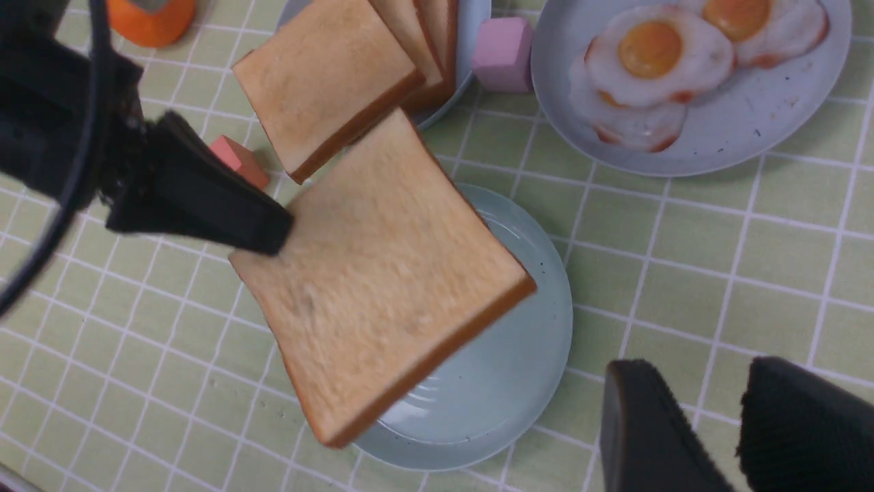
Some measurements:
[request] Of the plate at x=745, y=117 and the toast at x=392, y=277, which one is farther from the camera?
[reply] Probably the plate.
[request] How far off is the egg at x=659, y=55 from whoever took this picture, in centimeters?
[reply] It's 38.8 cm away.
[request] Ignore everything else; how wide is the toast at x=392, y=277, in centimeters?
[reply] Best guess: 11.5 cm.
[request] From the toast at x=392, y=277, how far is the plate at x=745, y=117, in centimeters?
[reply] Looks like 24.4 cm.
